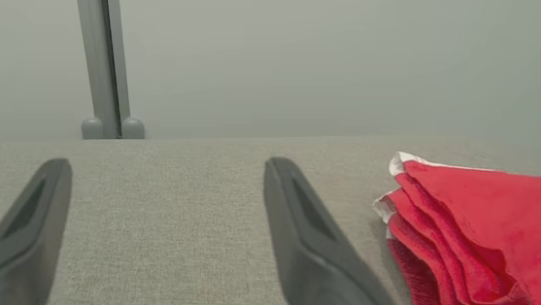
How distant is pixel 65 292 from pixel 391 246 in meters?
0.219

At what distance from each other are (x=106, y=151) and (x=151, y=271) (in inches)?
7.62

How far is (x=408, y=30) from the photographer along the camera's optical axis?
0.790 meters

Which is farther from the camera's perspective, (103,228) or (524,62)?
(524,62)

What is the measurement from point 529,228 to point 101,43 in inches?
25.02

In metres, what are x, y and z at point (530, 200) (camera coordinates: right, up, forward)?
(0.168, -0.031, 0.363)

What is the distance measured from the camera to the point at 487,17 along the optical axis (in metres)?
0.793

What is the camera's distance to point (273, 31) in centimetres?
76.2

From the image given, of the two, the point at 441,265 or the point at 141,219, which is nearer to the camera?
the point at 441,265

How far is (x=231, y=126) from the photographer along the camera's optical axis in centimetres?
84.1

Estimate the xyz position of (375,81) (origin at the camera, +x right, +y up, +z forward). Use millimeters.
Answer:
(163, 116, 828)

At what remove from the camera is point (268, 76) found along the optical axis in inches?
31.52

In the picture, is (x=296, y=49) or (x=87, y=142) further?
(x=296, y=49)

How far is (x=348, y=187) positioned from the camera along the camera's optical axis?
43.6 centimetres

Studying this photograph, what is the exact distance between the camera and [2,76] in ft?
2.429

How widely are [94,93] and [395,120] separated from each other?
0.513 meters

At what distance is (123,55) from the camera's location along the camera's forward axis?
29.64 inches

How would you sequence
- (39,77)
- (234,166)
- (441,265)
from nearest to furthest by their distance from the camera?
1. (441,265)
2. (234,166)
3. (39,77)

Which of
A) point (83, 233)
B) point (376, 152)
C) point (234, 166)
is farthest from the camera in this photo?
point (376, 152)

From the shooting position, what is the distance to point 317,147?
50.9 cm

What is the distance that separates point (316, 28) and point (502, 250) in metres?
0.538

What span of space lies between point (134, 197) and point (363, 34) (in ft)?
1.695

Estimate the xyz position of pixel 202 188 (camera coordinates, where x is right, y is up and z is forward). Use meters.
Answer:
(-0.059, -0.032, 0.413)
